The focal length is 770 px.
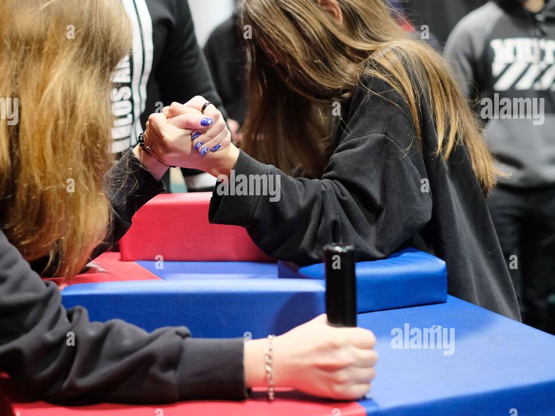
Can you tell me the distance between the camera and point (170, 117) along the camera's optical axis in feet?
4.67

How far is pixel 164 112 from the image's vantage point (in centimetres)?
144

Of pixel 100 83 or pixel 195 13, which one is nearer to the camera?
pixel 100 83

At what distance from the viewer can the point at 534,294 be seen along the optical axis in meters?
3.22

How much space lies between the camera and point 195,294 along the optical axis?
1153 millimetres

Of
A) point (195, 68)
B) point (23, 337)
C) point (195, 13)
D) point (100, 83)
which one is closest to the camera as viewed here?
point (23, 337)

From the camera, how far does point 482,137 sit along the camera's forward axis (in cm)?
175

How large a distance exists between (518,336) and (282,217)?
0.44 metres

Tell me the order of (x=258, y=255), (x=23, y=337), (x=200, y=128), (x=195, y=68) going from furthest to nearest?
(x=195, y=68) → (x=258, y=255) → (x=200, y=128) → (x=23, y=337)

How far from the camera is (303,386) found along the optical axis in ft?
3.12

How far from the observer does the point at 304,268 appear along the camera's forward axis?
54.6 inches

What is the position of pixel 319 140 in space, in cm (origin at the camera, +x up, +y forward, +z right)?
(15, 176, 10)

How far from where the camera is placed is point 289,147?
5.82 feet

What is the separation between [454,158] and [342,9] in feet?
1.24

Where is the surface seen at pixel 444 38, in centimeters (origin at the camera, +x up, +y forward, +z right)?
(99, 457, 98)

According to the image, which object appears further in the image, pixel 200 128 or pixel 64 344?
pixel 200 128

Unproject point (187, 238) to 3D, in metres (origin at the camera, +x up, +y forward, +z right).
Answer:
(-0.06, 1.66, -0.19)

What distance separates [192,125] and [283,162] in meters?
0.42

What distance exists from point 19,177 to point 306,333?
43 centimetres

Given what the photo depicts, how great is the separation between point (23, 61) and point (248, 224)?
51 centimetres

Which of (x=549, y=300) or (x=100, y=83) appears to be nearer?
(x=100, y=83)

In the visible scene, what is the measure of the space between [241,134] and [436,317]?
2.57ft

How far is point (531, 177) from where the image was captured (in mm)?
3054
